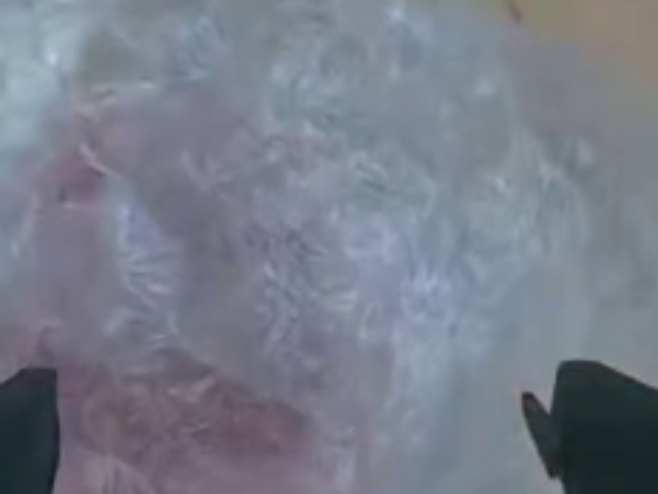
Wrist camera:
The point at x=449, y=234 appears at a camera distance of 26.5 centimeters.
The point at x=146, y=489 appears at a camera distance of 25.1 centimeters.
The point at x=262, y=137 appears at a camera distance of 26.0 centimeters.
